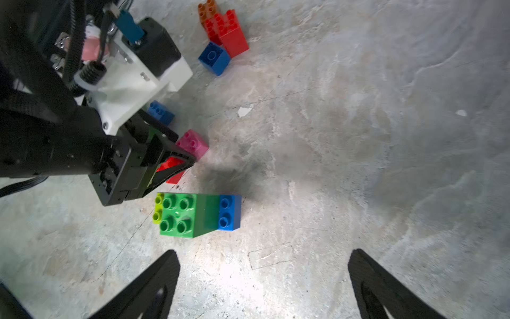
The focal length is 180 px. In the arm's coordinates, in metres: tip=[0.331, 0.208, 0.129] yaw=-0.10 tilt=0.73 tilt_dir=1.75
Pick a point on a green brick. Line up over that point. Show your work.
Green brick: at (185, 215)
Spot straight below the gripper: (286, 228)
Gap right in the image ≈ -0.073 m
Gap up in the image ≈ 0.018 m
Image right, in the arm's axes = (cos(yaw), sin(yaw)) = (cos(-0.10), sin(-0.10)) = (0.995, -0.100)
Image up, in the arm's axes = (-sin(yaw), cos(yaw)) = (0.100, 0.995)
Move = gap right · image right + gap up · image up = -0.073 · (0.995, -0.100) + 0.018 · (0.100, 0.995) = (-0.071, 0.025) m
Goal = tip + move = (0.331, 0.208) + (-0.071, 0.025) = (0.260, 0.233) m
Length of the move = √((-0.071)² + 0.025²) = 0.075 m
Lined up to begin with (within 0.02 m)? 0.075 ≥ 0.02, so no
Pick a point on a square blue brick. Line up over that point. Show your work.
Square blue brick: at (158, 111)
Spot straight below the gripper: (286, 228)
Gap right in the image ≈ -0.188 m
Gap up in the image ≈ 0.155 m
Image right, in the arm's axes = (cos(yaw), sin(yaw)) = (cos(-0.10), sin(-0.10)) = (0.995, -0.100)
Image up, in the arm's axes = (-sin(yaw), cos(yaw)) = (0.100, 0.995)
Move = gap right · image right + gap up · image up = -0.188 · (0.995, -0.100) + 0.155 · (0.100, 0.995) = (-0.172, 0.173) m
Goal = tip + move = (0.331, 0.208) + (-0.172, 0.173) = (0.159, 0.381) m
Length of the move = √((-0.172)² + 0.173²) = 0.244 m
Lined up to begin with (within 0.02 m)? 0.244 ≥ 0.02, so no
